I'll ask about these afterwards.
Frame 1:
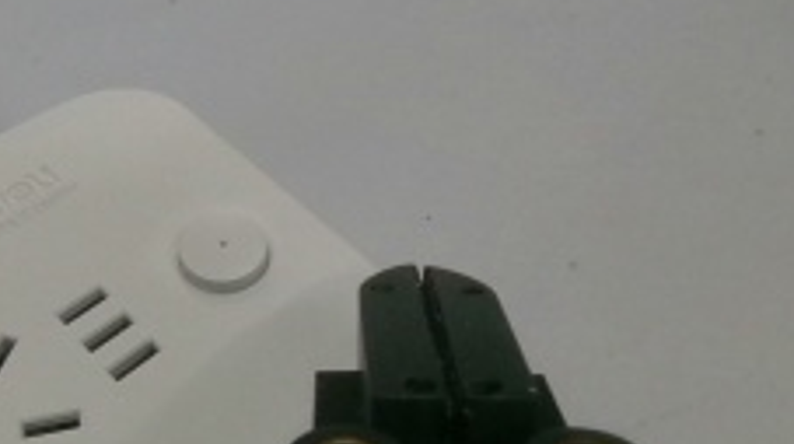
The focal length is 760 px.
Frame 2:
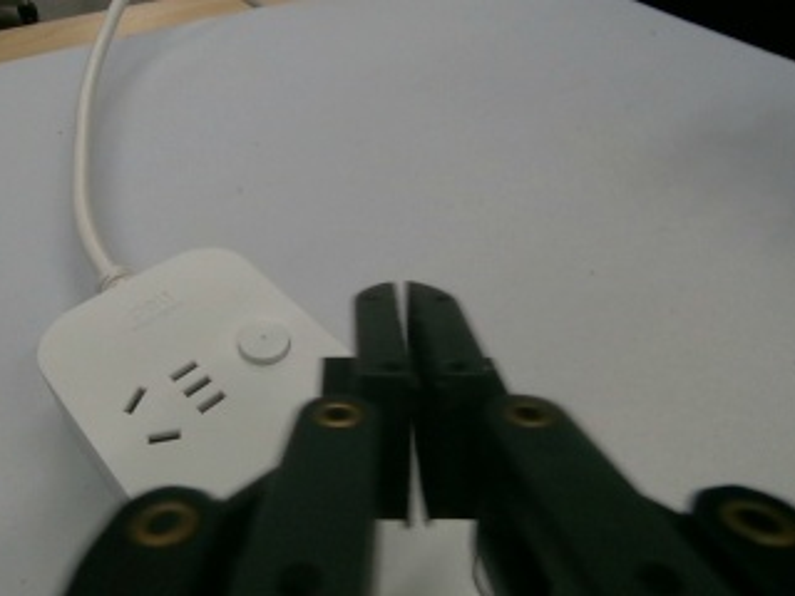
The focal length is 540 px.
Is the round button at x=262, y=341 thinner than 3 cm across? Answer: Yes
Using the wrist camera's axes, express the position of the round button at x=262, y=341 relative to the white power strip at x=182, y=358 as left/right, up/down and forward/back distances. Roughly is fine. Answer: Right 2 cm, up 0 cm, forward 0 cm
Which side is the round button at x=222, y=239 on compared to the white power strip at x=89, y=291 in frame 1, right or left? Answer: Right
